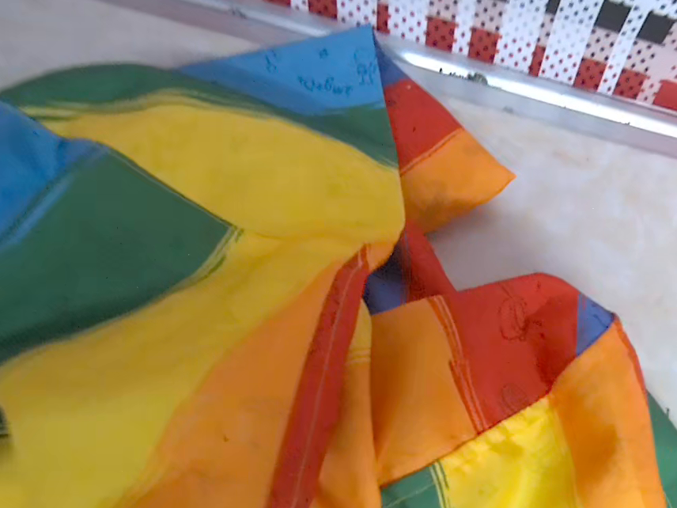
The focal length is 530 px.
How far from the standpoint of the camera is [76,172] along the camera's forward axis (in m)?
0.24

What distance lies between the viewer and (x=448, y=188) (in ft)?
0.96

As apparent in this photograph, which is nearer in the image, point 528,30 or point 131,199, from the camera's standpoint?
point 131,199

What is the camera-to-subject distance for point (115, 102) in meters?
0.27

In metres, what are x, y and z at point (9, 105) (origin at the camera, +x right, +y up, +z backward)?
(-0.118, 0.051, -0.263)

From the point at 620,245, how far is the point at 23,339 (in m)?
0.28

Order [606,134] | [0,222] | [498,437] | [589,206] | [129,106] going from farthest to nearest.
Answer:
[606,134], [589,206], [129,106], [0,222], [498,437]

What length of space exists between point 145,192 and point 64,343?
0.06 m

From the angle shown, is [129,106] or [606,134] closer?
[129,106]

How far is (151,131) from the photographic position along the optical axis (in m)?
0.25

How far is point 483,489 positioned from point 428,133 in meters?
0.19

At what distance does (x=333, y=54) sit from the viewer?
0.34 meters

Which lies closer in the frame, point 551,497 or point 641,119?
point 551,497

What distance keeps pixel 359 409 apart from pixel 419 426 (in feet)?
0.07

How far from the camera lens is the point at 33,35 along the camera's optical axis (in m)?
0.37

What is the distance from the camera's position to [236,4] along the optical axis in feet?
1.34

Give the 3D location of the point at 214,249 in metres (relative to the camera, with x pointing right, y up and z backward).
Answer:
(-0.045, 0.000, -0.244)

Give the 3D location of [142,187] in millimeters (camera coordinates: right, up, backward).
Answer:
(-69, 22, -241)

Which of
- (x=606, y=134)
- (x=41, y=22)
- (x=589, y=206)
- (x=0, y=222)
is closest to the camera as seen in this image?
(x=0, y=222)

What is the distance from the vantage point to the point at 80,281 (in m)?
0.23

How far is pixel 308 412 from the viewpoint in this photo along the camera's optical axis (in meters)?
0.17

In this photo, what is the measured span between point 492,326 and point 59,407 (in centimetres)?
13.4

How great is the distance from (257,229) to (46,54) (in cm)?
18.8
